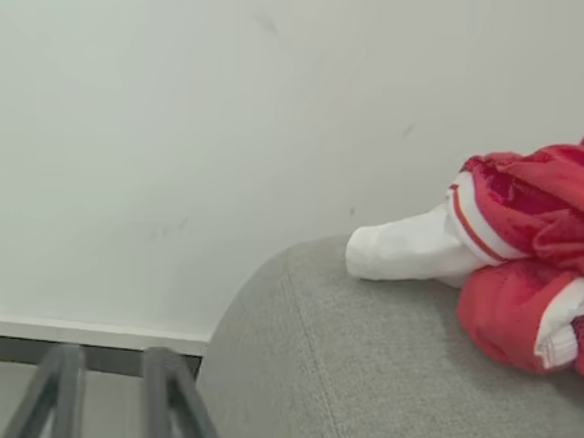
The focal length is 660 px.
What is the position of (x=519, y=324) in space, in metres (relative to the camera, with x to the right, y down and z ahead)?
(0.099, 0.048, 0.320)

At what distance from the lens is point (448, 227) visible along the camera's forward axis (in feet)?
1.277

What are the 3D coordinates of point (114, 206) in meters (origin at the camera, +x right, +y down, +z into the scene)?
(-0.192, -0.016, 0.705)

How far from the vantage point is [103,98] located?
655 millimetres

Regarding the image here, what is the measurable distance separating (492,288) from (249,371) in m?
0.147

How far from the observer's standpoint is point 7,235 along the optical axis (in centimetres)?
69.5

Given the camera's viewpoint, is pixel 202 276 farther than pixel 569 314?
Yes

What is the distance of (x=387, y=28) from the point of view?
2.230 ft

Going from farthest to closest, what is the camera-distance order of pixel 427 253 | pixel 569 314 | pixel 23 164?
pixel 23 164
pixel 427 253
pixel 569 314

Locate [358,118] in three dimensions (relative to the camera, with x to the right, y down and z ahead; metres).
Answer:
(0.060, -0.098, 0.712)

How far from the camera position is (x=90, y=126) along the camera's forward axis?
66.4cm

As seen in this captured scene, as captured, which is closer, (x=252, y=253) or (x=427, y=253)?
(x=427, y=253)

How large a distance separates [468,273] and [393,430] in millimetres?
108

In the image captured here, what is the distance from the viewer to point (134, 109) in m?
0.666

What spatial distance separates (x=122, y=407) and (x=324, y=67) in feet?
1.409

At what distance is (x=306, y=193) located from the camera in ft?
2.420

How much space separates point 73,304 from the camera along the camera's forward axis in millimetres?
747

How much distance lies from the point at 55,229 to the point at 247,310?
1.092 ft

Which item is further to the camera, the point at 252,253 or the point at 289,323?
the point at 252,253

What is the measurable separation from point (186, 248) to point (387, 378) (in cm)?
43.2

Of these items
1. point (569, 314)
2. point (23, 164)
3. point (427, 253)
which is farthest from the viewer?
point (23, 164)

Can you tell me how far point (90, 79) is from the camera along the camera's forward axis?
64.5 cm

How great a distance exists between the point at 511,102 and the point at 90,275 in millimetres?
468
